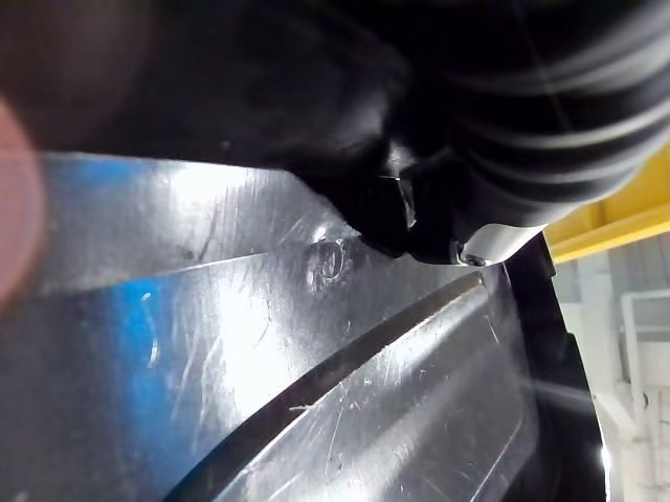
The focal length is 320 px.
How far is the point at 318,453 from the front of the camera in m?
0.075

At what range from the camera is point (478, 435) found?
0.121 m

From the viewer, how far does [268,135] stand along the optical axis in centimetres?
6.3

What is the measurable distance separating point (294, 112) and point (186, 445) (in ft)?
0.212

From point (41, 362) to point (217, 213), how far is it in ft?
0.118

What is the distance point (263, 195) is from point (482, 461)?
4.91 inches

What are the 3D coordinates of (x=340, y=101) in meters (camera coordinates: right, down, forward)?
(0.000, -0.031, 0.060)

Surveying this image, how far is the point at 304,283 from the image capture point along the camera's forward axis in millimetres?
81

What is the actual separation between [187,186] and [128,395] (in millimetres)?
38

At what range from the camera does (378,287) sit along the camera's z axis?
10.0cm

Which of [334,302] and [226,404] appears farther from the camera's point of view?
[334,302]

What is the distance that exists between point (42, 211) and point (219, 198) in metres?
0.027

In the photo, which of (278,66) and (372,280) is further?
(372,280)

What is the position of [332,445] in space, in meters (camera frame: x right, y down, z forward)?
(-0.002, 0.046, 0.078)

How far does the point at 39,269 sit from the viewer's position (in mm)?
47

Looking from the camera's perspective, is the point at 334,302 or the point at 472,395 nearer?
the point at 334,302

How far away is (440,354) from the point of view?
11.4cm

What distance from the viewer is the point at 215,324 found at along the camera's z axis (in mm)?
64

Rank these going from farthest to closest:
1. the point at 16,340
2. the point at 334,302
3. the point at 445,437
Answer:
the point at 445,437
the point at 334,302
the point at 16,340

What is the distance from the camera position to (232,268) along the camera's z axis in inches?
2.68

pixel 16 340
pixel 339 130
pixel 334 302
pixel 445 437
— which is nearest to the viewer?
pixel 16 340

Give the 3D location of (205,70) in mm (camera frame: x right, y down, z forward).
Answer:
(-22, -31, 50)
